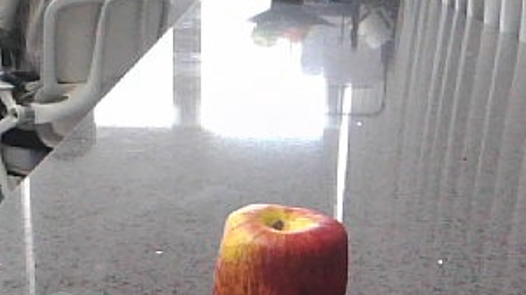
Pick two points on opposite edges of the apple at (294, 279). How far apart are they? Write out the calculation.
Actual size ≈ 6.2 cm
Opposite edges: (215, 272), (345, 285)
Size in pixels = sqrt((345 - 215)^2 + (285 - 272)^2) = 131 px
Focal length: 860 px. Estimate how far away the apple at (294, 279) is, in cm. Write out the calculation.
Distance = focal length * actual size / size in pixels = 860 * 6.2 / 131 = 40.7 cm
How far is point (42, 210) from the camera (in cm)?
63.2
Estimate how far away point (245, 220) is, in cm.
41.1
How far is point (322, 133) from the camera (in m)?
0.879
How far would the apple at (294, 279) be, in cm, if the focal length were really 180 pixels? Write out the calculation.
Distance = focal length * actual size / size in pixels = 180 * 6.2 / 131 = 8.5 cm
